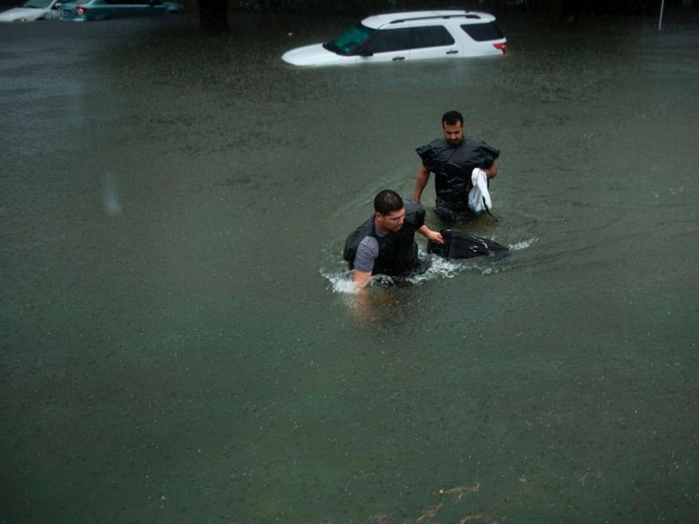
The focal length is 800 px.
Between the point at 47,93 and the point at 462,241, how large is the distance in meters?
10.2

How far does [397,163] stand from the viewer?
34.0 feet

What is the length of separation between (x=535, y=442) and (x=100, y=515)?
8.87 feet

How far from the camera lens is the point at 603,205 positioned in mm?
8772

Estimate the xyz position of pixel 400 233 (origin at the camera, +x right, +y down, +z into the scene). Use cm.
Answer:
(42, -24, 663)

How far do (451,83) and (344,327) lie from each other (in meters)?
8.65

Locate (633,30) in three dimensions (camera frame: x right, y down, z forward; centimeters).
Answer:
(709, -577, 1983)

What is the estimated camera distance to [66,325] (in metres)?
6.72

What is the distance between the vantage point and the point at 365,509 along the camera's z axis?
15.3ft

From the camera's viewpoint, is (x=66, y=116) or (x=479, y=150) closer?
(x=479, y=150)

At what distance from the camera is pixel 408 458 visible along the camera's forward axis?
5.03 m

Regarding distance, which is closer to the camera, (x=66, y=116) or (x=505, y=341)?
(x=505, y=341)

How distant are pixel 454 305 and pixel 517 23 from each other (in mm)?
16291

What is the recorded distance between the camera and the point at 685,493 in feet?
15.2

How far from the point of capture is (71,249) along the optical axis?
8.14 m

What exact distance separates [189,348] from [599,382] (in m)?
3.13

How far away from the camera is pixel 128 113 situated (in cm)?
1315

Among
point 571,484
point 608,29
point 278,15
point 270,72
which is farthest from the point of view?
point 278,15

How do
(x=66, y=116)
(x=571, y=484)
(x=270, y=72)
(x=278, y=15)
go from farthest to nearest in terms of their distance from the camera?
(x=278, y=15)
(x=270, y=72)
(x=66, y=116)
(x=571, y=484)

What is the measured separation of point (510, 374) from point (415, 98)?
8318 mm

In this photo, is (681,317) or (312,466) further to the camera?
(681,317)

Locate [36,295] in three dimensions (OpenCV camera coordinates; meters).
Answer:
(-2.83, 0.30, 7.24)

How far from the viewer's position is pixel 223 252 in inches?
313
